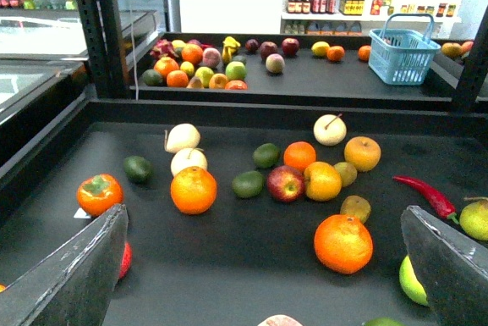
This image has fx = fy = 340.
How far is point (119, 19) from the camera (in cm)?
100.3
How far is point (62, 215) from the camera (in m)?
0.724
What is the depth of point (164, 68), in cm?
138.1
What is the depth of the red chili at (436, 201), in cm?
76.4
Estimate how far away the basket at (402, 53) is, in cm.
152.5
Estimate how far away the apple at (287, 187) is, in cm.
74.3
